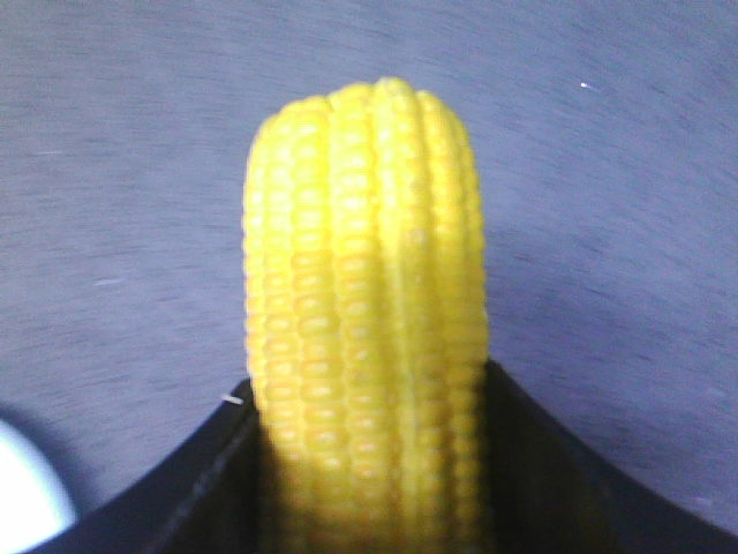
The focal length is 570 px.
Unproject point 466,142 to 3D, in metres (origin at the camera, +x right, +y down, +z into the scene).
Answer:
(0.020, -0.024, 0.111)

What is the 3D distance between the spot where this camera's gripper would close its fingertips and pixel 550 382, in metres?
0.19

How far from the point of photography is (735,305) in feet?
0.98

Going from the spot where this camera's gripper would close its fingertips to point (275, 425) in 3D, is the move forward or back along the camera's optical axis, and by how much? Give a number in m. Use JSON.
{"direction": "back", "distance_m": 0.017}

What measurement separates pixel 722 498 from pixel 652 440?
0.124ft

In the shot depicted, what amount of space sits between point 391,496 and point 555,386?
0.21 meters

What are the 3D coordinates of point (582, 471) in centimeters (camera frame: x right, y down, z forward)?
(2.9, 2.8, 7.7)

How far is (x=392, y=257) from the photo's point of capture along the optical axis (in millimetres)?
99

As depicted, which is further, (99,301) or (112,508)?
(99,301)

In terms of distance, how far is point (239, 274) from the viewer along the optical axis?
313 millimetres

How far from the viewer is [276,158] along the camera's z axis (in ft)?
0.35

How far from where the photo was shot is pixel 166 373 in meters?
0.29

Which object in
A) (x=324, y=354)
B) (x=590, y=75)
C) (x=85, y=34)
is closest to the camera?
(x=324, y=354)

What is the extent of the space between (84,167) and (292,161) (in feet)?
0.94

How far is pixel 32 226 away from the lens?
1.073 feet

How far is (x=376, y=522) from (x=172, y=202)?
27.5 centimetres

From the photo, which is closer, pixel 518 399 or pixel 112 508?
pixel 112 508

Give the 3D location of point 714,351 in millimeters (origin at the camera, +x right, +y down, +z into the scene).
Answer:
(176, 44, 289)

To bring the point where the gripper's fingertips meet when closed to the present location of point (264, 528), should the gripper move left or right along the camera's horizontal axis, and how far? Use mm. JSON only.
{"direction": "left", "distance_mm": 20}

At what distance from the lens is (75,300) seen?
309mm

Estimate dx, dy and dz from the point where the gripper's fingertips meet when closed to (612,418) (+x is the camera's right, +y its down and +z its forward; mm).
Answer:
(117, 43, 162)

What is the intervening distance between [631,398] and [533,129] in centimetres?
16.1

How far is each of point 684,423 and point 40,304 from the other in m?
0.34

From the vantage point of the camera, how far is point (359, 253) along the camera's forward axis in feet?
0.32

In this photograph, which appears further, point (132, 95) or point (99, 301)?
point (132, 95)

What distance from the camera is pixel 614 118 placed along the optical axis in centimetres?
34.3

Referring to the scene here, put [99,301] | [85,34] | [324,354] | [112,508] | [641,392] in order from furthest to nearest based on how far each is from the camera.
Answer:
[85,34] > [99,301] > [641,392] > [324,354] > [112,508]
